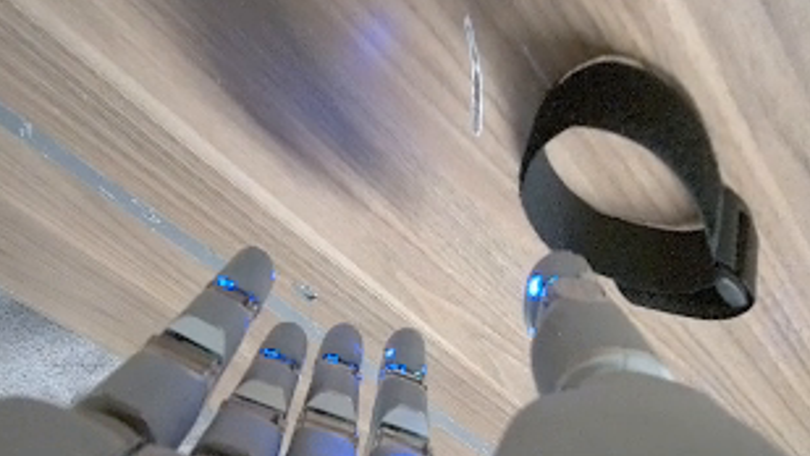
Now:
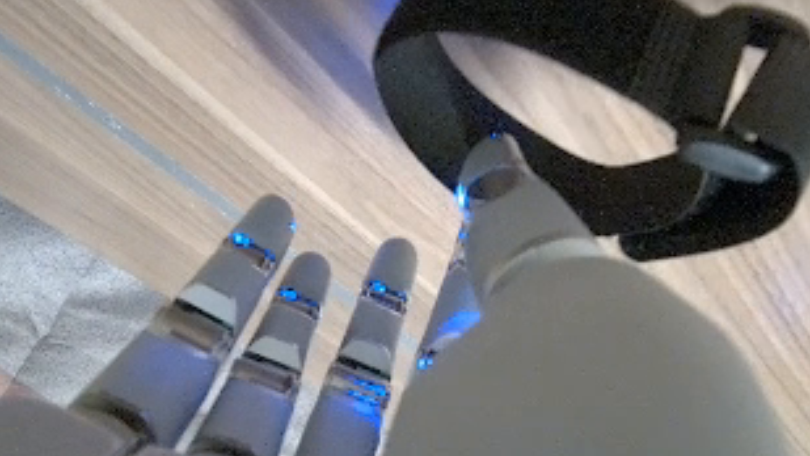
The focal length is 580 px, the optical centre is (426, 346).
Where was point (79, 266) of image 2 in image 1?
[88, 363]
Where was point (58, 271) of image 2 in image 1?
[67, 369]
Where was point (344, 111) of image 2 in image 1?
[387, 189]
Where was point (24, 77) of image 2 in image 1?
[71, 181]
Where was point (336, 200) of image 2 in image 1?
[368, 272]
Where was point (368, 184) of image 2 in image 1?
[401, 255]
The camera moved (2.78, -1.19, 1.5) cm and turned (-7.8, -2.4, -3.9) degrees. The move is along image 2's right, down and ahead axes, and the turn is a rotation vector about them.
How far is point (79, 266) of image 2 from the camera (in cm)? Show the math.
Match in image 1: (88, 363)
Lens distortion: small
Without the rotation = (88, 363) rotated by (7.8, 2.4, 3.9) degrees = (120, 262)
Disparity in x = 120 - 79 = 41 px
Pixels from centre = 120 - 426 = -306 px
Depth = (focal length * move right - pixels from centre * move ahead) / disparity = (580 * 2.78 - (-306) * 1.5) / 41 = (1612.4 - (-459)) / 41 = 2071.4 / 41 = 50.5 cm
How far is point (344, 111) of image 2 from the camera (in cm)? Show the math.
Match in image 1: (387, 189)
Lens distortion: small, but non-square pixels can throw off triangulation
Depth ≈ 20.4 cm
